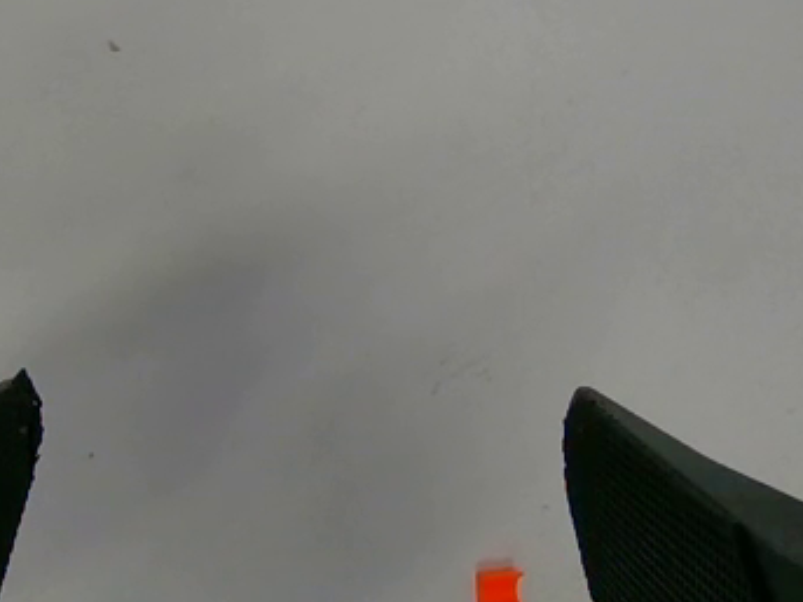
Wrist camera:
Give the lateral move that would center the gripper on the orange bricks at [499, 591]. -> right 6.8 centimeters
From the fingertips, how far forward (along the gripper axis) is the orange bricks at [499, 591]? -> 5.1 centimeters
